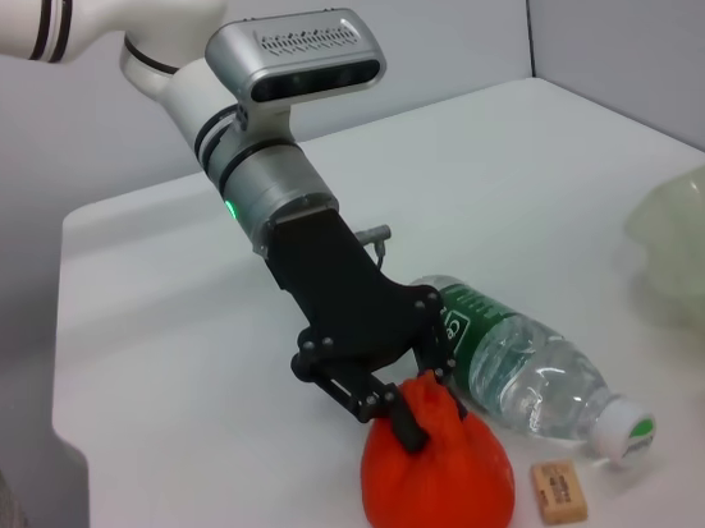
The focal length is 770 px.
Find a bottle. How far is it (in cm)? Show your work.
Pixel: (529, 376)
Edges: (495, 418), (553, 331)
Span in the image = √((553 − 495)² + (418 − 331)²) = 105 px
Physical span ≈ 6.0 cm
Depth = focal length × physical span ÷ span in the image = 770 × 6.0 ÷ 105 = 44.0 cm
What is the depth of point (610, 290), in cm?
56.5
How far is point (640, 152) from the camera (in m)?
0.758
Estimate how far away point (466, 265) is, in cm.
62.8
